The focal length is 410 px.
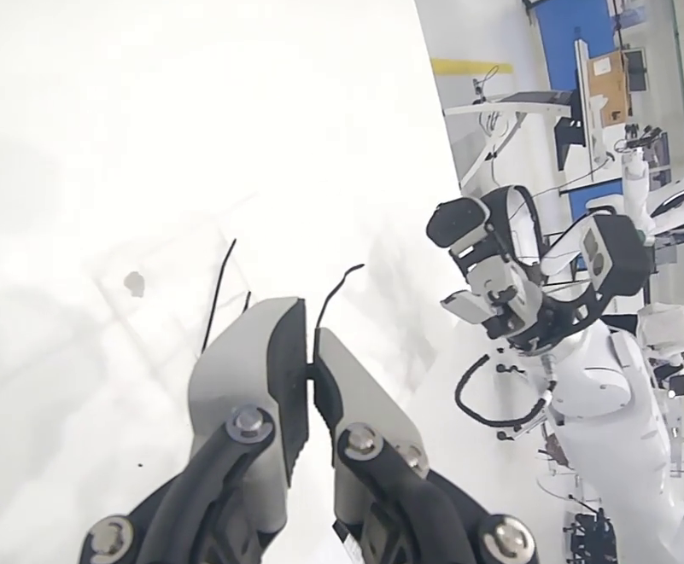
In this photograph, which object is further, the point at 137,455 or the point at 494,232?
the point at 494,232

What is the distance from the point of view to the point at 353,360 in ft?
0.378

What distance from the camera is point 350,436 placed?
0.084 meters

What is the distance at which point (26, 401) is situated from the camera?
6.20 inches

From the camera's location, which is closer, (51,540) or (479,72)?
(51,540)

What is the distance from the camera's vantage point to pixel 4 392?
15.2cm

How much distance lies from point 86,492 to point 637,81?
454.7cm

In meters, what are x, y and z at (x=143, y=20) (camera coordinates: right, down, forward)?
(-0.116, -0.153, 0.242)

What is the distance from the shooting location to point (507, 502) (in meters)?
2.815

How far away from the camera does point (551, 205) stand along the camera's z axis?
4607 millimetres

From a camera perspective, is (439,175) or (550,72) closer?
(439,175)

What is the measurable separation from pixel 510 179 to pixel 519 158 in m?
0.472

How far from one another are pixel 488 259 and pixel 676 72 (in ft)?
20.172

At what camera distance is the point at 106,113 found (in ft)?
0.699

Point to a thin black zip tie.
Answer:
[334, 290]

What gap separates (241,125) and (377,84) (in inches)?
9.66

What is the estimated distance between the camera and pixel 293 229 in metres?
0.330

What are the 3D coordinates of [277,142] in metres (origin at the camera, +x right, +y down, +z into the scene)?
(-0.051, -0.109, 0.330)
